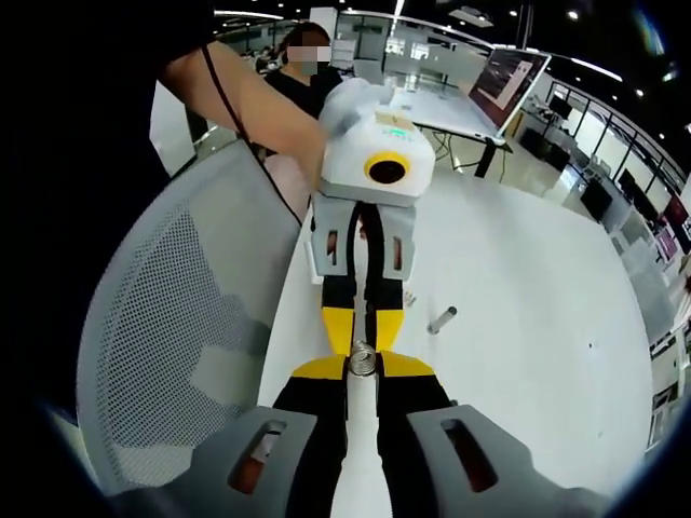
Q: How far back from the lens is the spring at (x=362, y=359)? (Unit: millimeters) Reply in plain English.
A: Along the camera's viewing axis, the spring at (x=362, y=359) is 118 millimeters out.
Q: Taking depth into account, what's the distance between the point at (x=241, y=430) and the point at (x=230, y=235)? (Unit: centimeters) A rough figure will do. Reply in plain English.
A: A string stretched from the point at (x=241, y=430) to the point at (x=230, y=235) would measure 23 centimeters.
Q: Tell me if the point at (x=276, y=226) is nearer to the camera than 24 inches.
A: yep
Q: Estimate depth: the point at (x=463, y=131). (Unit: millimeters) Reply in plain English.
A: The point at (x=463, y=131) sits 375 millimeters from the camera.
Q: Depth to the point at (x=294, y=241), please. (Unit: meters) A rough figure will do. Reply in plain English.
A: The point at (x=294, y=241) sits 0.35 meters from the camera.
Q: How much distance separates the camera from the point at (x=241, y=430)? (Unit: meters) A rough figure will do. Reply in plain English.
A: In camera coordinates, the point at (x=241, y=430) has a depth of 0.04 meters.
